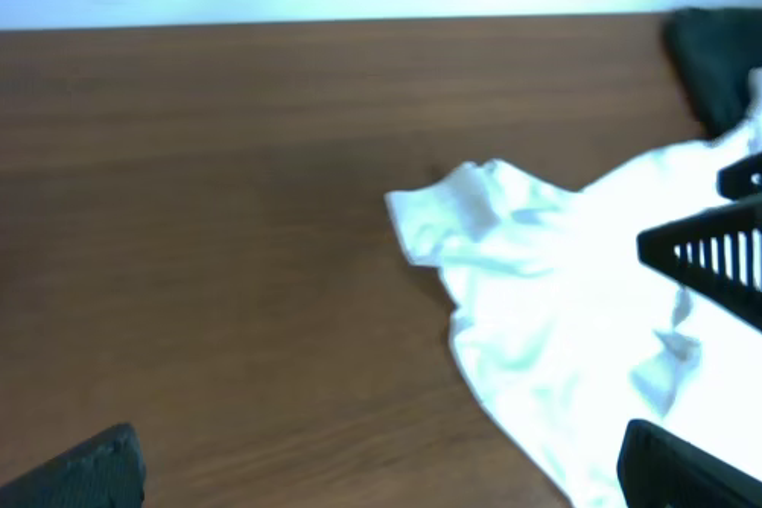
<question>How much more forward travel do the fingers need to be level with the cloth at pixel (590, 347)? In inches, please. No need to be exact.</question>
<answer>10in</answer>
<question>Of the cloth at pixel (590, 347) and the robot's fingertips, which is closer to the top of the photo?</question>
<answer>the cloth at pixel (590, 347)</answer>
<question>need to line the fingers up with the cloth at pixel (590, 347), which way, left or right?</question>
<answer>right</answer>
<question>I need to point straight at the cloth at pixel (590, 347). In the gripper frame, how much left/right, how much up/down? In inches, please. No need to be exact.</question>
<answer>7in right, 6in down</answer>
